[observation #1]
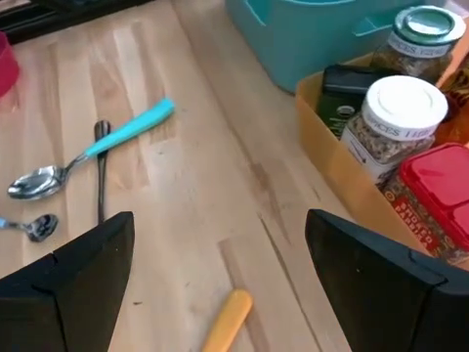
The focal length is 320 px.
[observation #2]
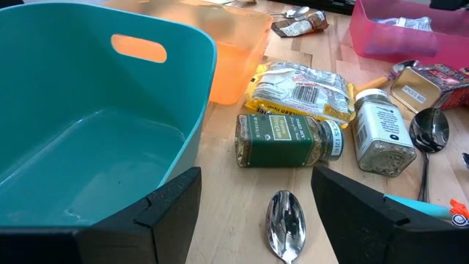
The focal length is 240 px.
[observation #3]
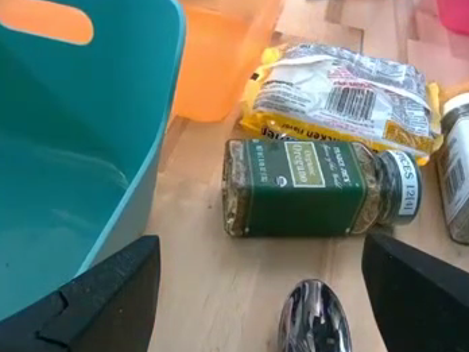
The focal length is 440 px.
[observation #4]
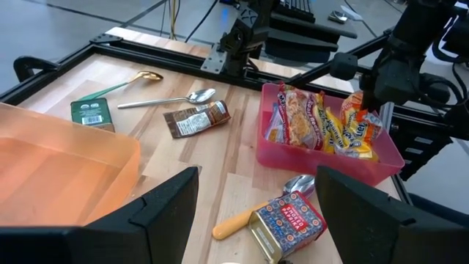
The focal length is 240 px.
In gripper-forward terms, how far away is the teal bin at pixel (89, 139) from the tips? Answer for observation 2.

14.3 cm

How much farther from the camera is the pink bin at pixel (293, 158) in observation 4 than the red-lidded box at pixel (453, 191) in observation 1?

22.0 cm

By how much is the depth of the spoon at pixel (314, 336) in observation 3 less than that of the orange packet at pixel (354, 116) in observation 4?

23.2 cm

